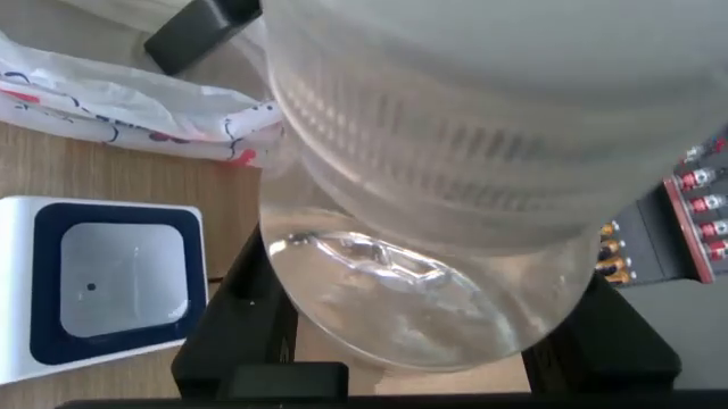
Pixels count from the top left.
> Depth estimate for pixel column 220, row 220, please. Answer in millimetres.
369 mm
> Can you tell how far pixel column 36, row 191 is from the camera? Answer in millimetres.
252 mm
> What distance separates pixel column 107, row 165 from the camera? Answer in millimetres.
295 mm
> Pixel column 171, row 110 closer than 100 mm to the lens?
No
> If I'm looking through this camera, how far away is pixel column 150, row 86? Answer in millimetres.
279 mm
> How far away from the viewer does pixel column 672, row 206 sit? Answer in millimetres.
1535 mm
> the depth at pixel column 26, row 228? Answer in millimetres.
200 mm
